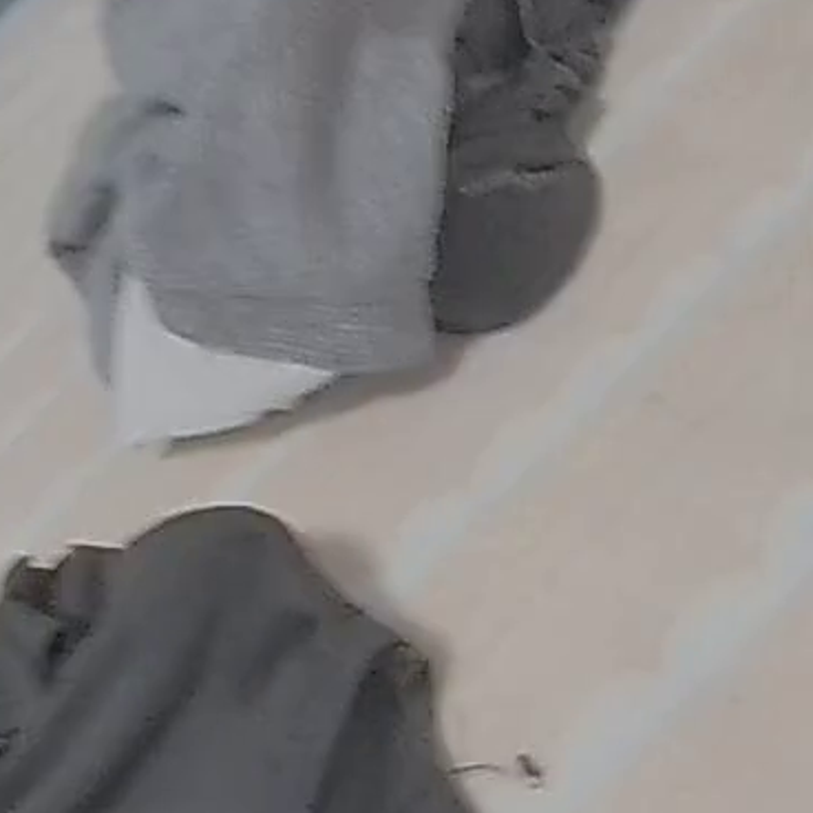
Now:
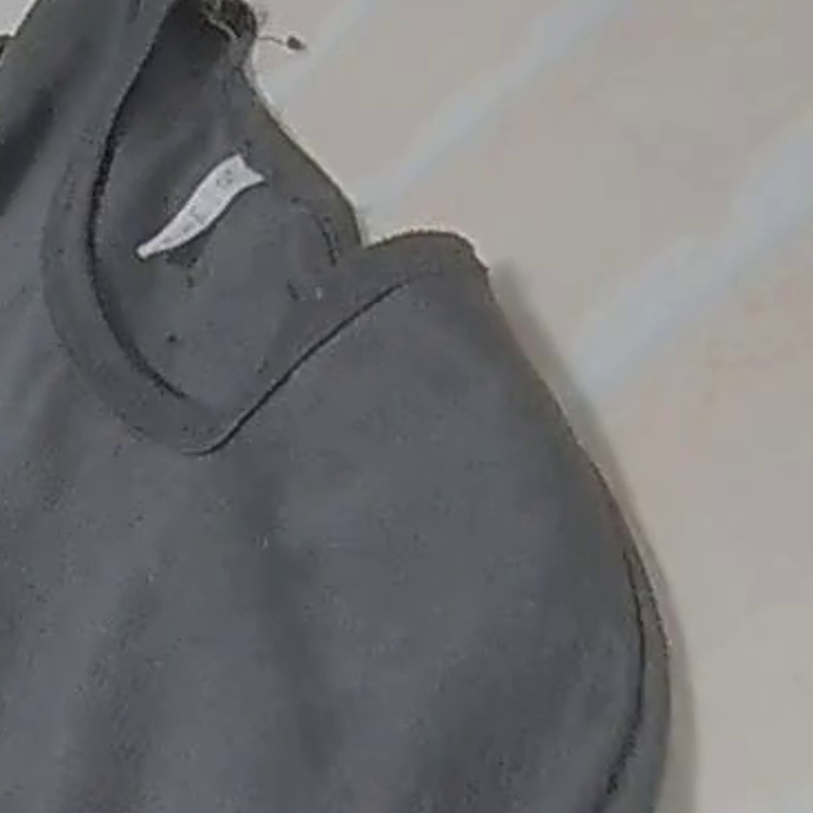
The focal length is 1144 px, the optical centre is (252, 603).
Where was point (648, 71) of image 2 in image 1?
out of view
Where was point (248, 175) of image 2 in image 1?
out of view
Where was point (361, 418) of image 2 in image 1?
out of view
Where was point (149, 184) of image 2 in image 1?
out of view
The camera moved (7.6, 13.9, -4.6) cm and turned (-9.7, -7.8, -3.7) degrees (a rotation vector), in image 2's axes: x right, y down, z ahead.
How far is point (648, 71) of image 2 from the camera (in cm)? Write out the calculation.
Same point in image 1: out of view, so can't triangulate
Depth ≈ 17.0 cm
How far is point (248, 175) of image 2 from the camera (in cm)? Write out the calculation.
Same point in image 1: out of view, so can't triangulate
Depth ≈ 23.7 cm
